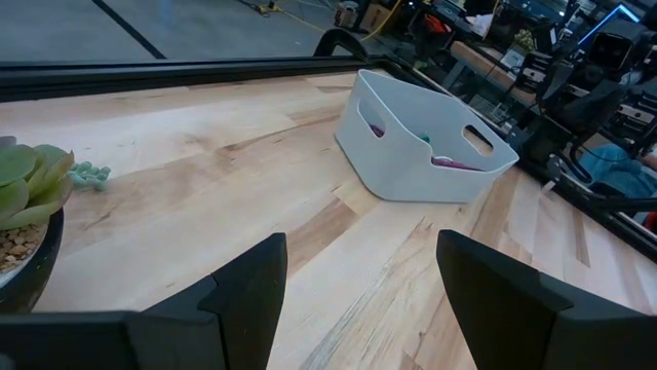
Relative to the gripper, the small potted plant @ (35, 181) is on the left.
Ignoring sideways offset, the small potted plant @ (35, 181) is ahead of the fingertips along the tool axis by 2.9 cm.
